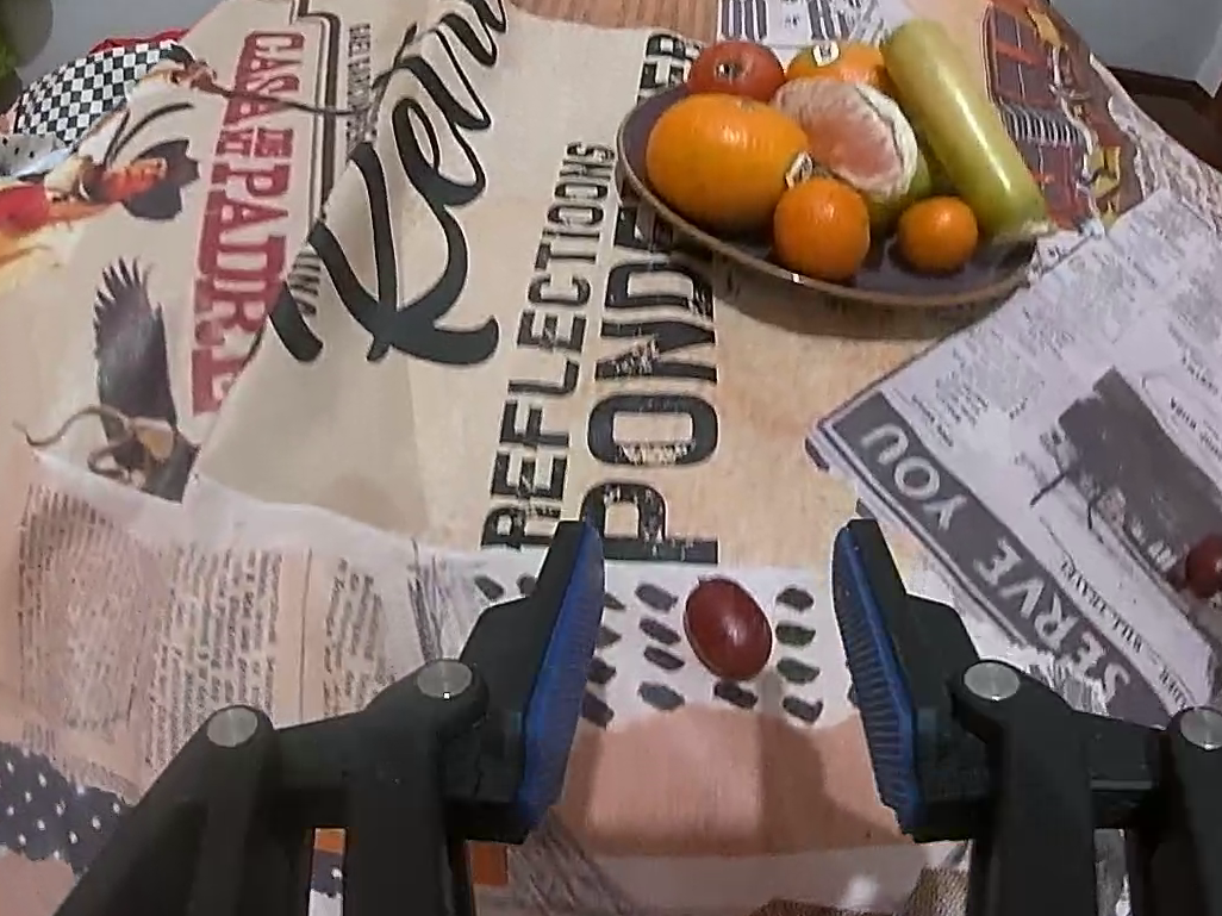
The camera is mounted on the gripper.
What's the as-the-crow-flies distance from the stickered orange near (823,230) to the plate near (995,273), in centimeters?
9 centimeters
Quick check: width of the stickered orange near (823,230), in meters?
0.04 meters
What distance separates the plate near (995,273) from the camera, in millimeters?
287 millimeters
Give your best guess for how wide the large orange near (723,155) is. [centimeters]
5 centimeters
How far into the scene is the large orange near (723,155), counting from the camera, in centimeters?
26 centimeters
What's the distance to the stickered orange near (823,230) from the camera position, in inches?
10 inches
